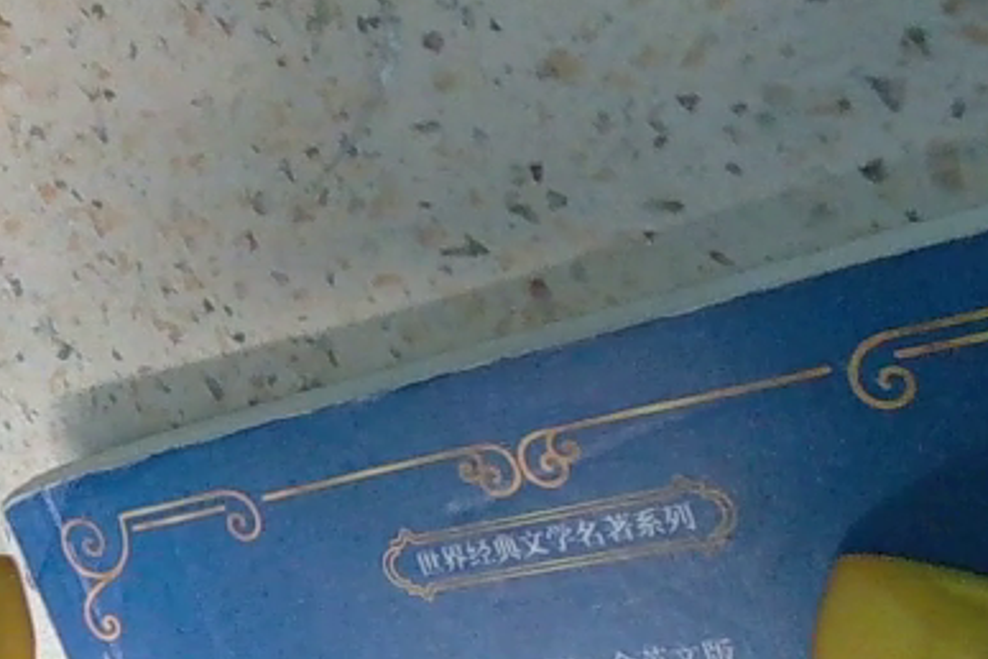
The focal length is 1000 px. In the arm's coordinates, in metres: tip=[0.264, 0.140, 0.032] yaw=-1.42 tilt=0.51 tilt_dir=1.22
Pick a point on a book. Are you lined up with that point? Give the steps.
Book: at (496, 593)
Going straight down, the gripper lands at: (480, 540)
Error right in the image ≈ 0.002 m
Error up in the image ≈ -0.006 m
Image right, in the arm's axes = (cos(yaw), sin(yaw)) = (cos(-1.42), sin(-1.42)) = (0.150, -0.989)
Image up, in the arm's axes = (-sin(yaw), cos(yaw)) = (0.989, 0.150)
Move = error right * image right + error up * image up = 0.002 * (0.150, -0.989) + (-0.006) * (0.989, 0.150) = (-0.006, -0.003) m
Target = tip + move = (0.264, 0.140) + (-0.006, -0.003) = (0.258, 0.137) m
Length of the move = sqrt((-0.006)^2 + (-0.003)^2) = 0.007 m
Lined up (within 0.02 m)? 0.007 < 0.02, so yes
